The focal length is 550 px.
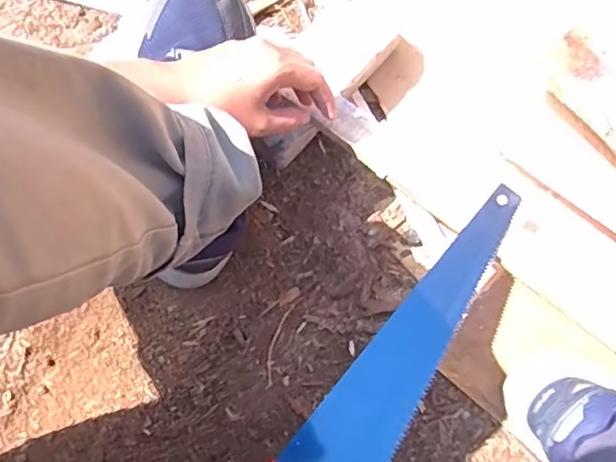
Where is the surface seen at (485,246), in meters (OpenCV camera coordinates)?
(0.164, 0.014, 0.518)

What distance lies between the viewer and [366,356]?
488 mm

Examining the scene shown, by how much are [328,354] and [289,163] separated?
0.214 meters

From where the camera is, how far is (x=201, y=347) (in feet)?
1.802

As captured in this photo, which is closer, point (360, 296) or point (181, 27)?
point (181, 27)

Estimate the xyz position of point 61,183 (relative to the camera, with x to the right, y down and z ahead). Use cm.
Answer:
(-9.6, -1.9, 20.7)

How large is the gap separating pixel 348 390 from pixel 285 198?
0.227 meters

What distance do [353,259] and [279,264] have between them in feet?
0.274

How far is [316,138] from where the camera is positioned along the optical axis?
0.628 meters

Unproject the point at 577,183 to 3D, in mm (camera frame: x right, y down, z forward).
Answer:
(294, -52, 619)

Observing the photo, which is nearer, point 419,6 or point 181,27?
point 181,27

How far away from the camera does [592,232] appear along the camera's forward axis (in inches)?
23.87

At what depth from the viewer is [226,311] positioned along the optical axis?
56.5 cm

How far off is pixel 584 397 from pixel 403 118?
33.2 cm

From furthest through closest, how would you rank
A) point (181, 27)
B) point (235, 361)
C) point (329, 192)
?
point (329, 192) > point (235, 361) > point (181, 27)

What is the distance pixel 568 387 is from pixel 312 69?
368 mm

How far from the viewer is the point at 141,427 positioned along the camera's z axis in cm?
51.5

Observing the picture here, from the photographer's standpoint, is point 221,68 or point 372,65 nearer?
point 221,68

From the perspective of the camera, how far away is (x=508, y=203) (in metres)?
0.529

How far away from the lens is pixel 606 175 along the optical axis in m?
0.611

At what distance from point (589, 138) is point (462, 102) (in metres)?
0.143

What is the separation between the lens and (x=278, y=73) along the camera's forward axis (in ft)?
1.400

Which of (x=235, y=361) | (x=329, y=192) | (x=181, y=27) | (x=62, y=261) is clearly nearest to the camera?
(x=62, y=261)
